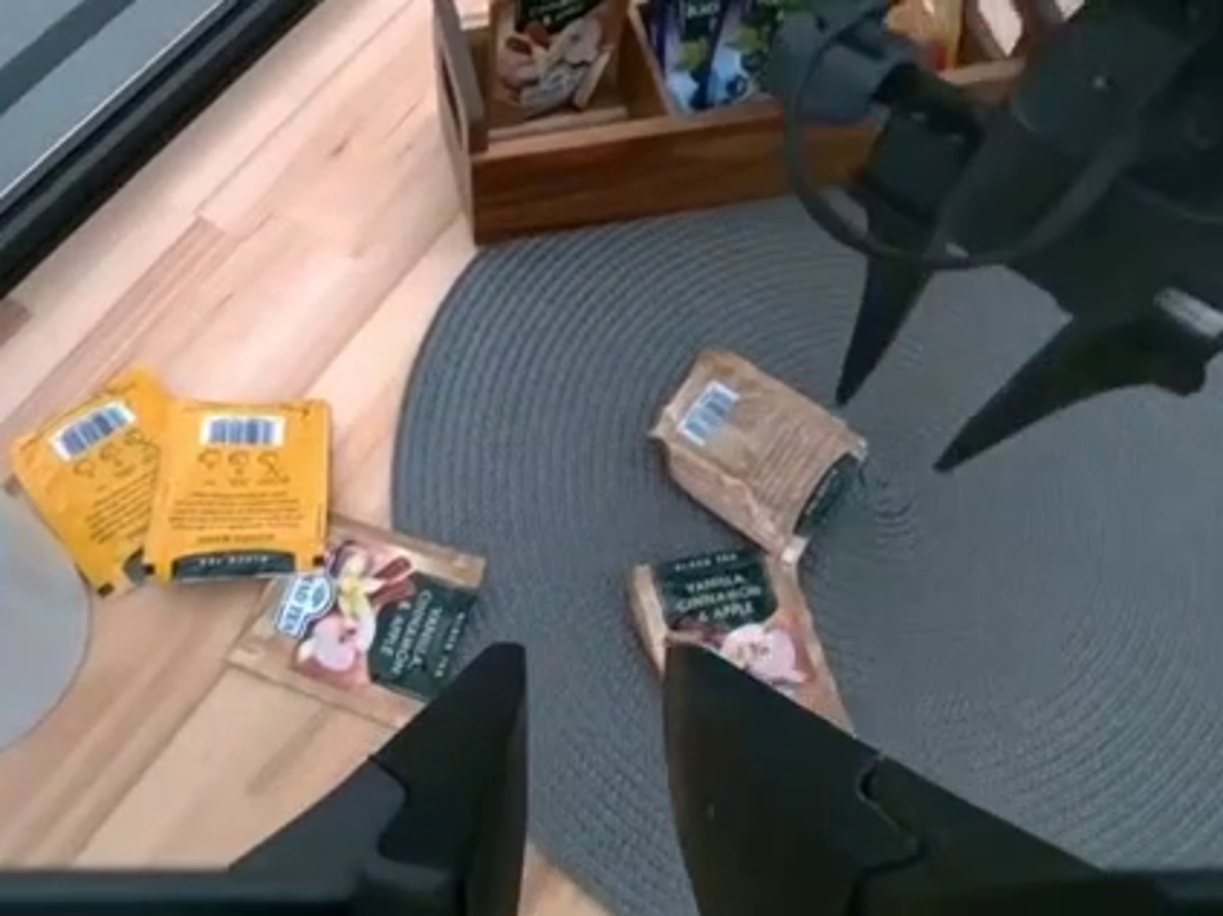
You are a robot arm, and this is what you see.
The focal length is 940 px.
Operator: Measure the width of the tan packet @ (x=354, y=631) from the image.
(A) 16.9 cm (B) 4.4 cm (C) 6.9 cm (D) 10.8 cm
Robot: C
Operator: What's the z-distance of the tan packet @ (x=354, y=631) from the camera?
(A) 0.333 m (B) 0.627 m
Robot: A
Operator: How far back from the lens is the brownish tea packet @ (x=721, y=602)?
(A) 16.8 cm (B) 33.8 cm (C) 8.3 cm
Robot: B
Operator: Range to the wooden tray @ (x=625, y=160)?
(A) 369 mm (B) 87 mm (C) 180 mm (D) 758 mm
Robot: A
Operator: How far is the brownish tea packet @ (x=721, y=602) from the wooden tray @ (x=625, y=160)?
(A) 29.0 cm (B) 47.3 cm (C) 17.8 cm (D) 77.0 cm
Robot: C
